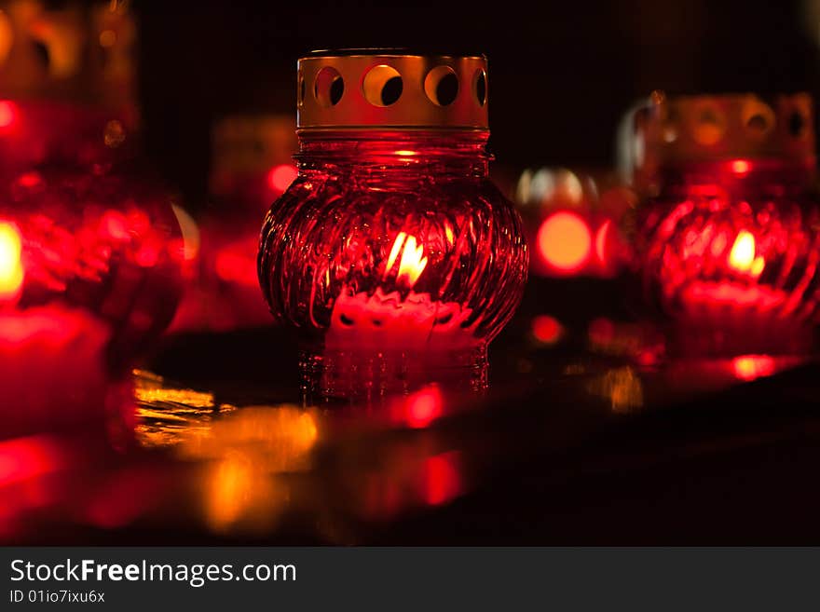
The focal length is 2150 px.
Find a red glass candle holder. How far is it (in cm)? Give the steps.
Position in the image: (393, 228)
Edge pixels: (390, 390), (393, 55)
Size in the image = sqrt((393 - 390)^2 + (390 - 55)^2) = 335 px
Actual size: about 11.9 cm
Distance from the camera = focal length * actual size / size in the image = 2150 * 11.9 / 335 = 76.4 cm
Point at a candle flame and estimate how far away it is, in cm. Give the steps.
Position in the image: (407, 259)
Edge pixels: (403, 232), (409, 286)
Size in the image = sqrt((409 - 403)^2 + (286 - 232)^2) = 54 px
Actual size: about 1.9 cm
Distance from the camera = focal length * actual size / size in the image = 2150 * 1.9 / 54 = 75.6 cm
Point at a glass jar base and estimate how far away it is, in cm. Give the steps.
Position in the image: (389, 373)
Edge pixels: (303, 378), (485, 369)
Size in the image = sqrt((485 - 303)^2 + (378 - 369)^2) = 182 px
Actual size: about 6.6 cm
Distance from the camera = focal length * actual size / size in the image = 2150 * 6.6 / 182 = 78.0 cm
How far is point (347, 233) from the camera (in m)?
0.754
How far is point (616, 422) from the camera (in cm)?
70.6
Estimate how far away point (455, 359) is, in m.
0.777
